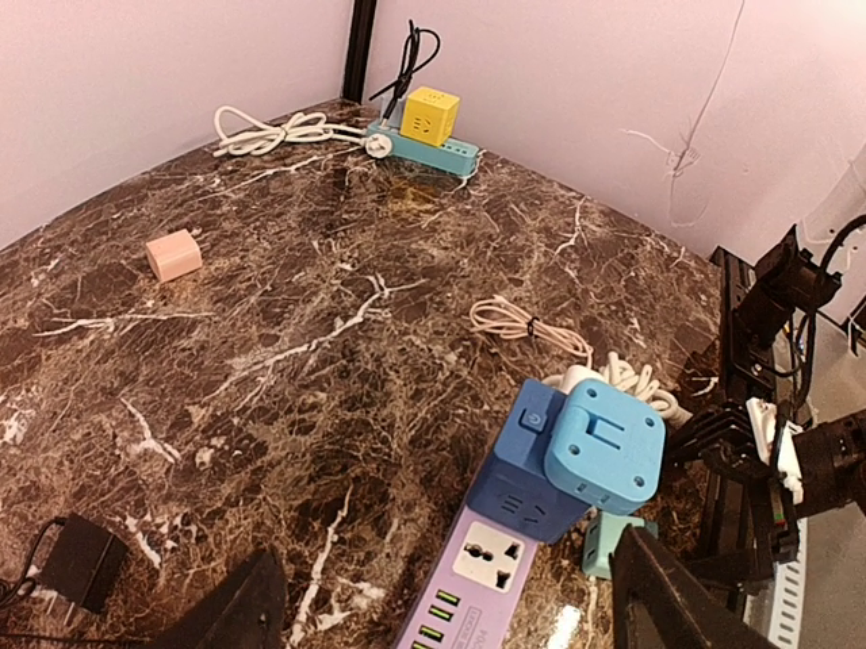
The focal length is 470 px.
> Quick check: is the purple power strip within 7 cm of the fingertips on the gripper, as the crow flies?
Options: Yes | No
No
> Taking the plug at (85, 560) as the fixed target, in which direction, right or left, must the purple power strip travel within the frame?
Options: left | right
left
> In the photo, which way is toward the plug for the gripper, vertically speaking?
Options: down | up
down
